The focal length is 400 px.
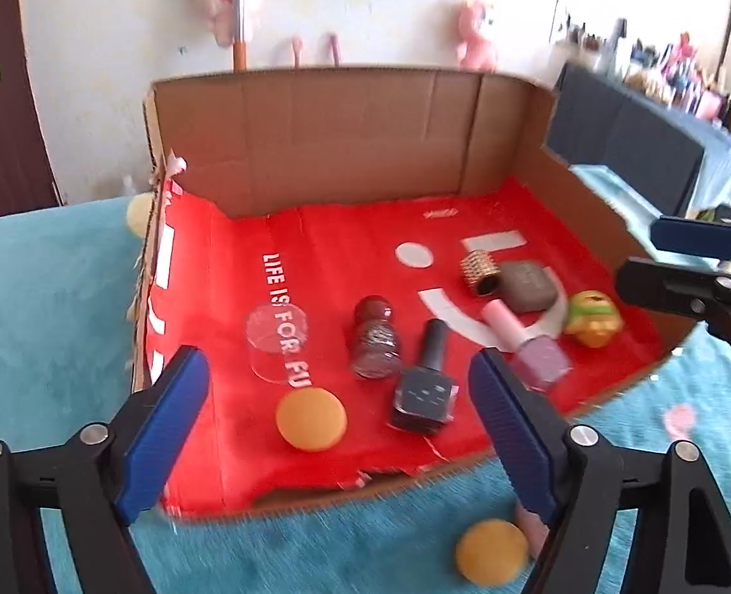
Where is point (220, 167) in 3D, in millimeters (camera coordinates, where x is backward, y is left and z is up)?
(-301, 119, 105)

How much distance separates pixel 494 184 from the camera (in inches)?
16.12

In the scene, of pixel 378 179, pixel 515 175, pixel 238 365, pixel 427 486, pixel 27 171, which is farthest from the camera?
pixel 27 171

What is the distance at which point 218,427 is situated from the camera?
0.199 m

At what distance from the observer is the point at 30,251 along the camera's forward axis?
284 millimetres

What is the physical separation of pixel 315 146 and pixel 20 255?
12.12 inches

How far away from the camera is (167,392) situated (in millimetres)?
87

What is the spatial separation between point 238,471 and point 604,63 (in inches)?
62.42

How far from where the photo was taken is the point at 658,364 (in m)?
0.224

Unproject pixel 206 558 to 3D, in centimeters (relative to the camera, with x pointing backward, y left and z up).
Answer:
(-16.1, 7.6, -13.7)

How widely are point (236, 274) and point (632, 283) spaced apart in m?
0.258

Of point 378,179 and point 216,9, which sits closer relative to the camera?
point 378,179

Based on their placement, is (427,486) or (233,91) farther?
(233,91)

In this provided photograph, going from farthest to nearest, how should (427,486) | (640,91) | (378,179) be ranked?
(640,91) > (378,179) > (427,486)

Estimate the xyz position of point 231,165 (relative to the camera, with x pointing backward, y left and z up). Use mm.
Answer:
(-304, 110, 107)

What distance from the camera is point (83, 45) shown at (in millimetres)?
768

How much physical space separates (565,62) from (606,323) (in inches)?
54.64

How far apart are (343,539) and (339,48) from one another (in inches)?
46.28

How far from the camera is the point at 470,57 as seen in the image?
1019 millimetres

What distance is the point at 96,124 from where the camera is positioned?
0.965m

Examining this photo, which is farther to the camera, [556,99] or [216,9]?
[216,9]

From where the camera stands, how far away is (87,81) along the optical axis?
0.855 m

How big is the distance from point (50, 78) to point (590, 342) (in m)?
1.415
